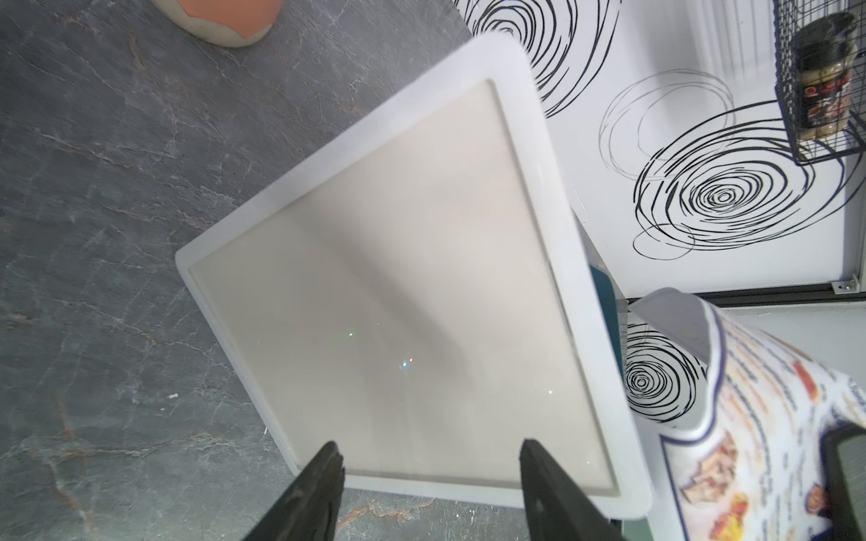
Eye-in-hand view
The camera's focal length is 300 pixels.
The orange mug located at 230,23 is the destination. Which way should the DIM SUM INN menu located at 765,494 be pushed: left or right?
left
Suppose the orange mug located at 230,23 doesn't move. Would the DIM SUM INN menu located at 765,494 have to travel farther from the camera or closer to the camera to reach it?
farther
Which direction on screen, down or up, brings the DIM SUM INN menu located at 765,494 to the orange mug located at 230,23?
up
